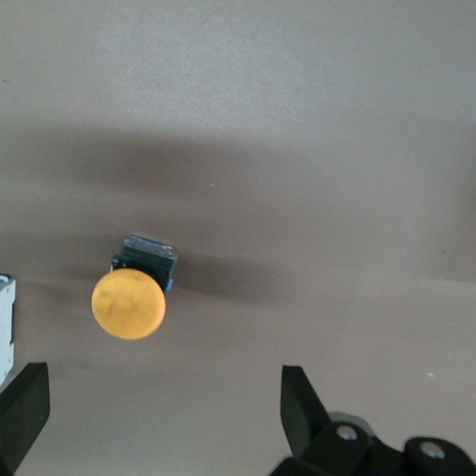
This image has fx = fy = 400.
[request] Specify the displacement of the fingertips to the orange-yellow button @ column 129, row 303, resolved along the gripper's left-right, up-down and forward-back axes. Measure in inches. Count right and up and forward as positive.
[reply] -0.9, +0.7, +1.8
